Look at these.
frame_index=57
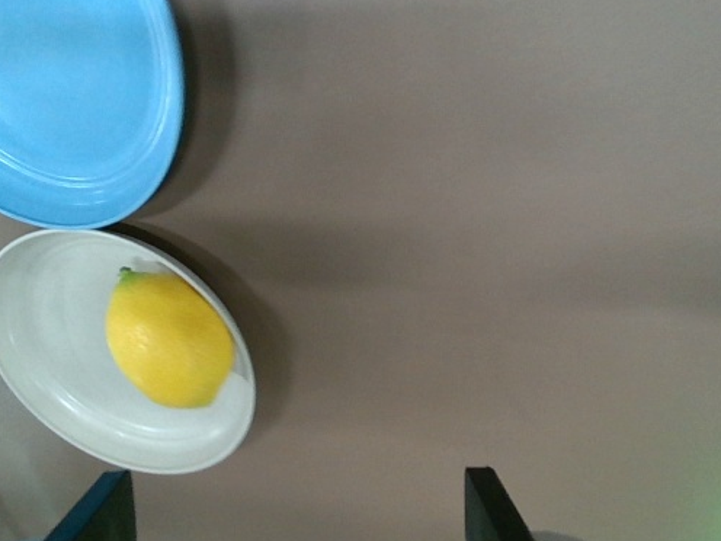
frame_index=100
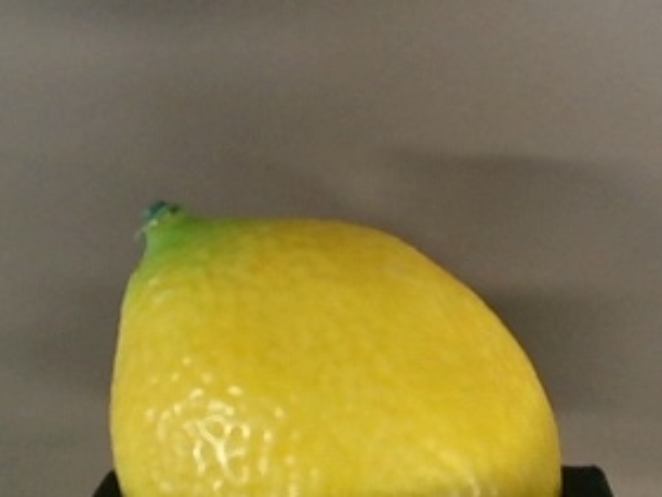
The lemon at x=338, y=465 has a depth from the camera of 5.1 inches.
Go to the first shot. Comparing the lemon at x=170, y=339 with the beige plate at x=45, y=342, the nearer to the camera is the lemon.
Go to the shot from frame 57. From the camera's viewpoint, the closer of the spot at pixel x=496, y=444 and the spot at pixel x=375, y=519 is the spot at pixel x=496, y=444.
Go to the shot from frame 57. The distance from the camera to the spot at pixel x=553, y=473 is 13.9 inches.
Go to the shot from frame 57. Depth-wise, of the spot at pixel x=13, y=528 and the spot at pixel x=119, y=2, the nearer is the spot at pixel x=119, y=2.
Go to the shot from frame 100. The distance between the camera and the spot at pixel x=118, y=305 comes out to 8.4 inches.
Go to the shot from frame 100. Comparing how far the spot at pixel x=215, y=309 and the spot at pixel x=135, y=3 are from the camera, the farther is the spot at pixel x=135, y=3.
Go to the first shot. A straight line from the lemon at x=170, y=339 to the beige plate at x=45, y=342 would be 6.0 inches long.
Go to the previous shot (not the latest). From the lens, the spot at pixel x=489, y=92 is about 9.7 inches away.
